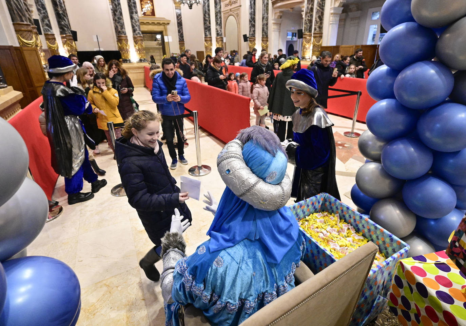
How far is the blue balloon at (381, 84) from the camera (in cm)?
193.0
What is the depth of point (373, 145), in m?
2.117
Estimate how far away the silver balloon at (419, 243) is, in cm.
187.8
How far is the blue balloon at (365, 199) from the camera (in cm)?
231.4
